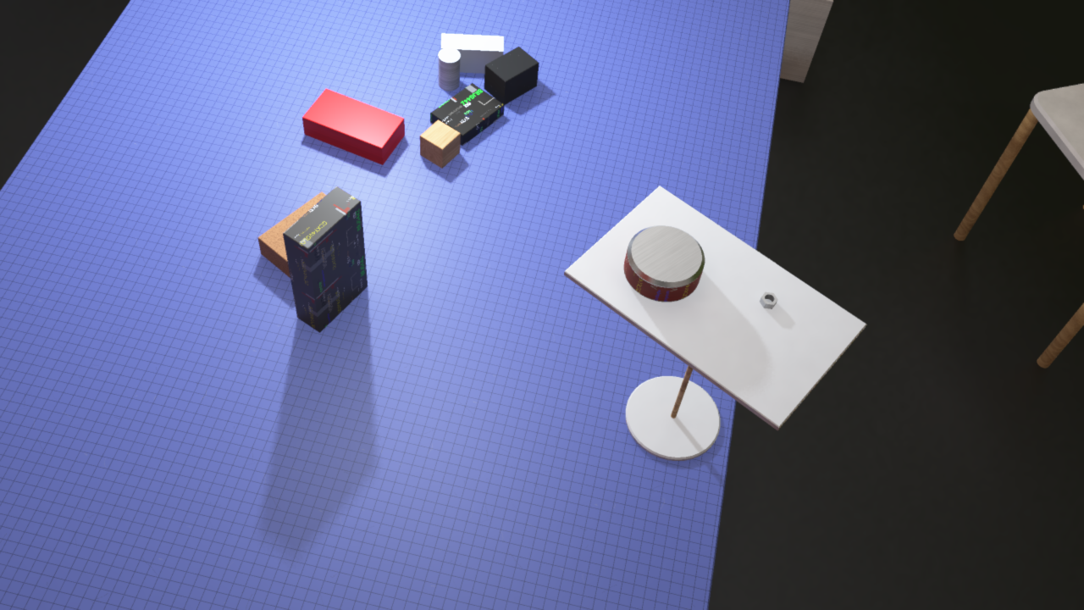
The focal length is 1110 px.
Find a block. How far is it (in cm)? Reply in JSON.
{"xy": [439, 144], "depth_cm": 162.1}
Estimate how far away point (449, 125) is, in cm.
167.1
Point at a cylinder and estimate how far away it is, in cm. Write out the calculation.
Pixel: (449, 69)
Opposite edges: (448, 91), (449, 47)
Apparent size = √((449 - 448)² + (91 - 47)²) = 44 px
Actual size ≈ 6.7 cm
Depth = focal length × actual size / apparent size = 1110 × 6.7 / 44 = 169.0 cm
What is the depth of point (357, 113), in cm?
165.1
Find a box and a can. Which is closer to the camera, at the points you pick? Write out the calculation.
Box: at (511, 75), depth ≈ 170.4 cm
Can: at (664, 263), depth ≈ 119.2 cm
Compare the depths: 119.2 < 170.4
Answer: can
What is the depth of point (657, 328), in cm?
118.6
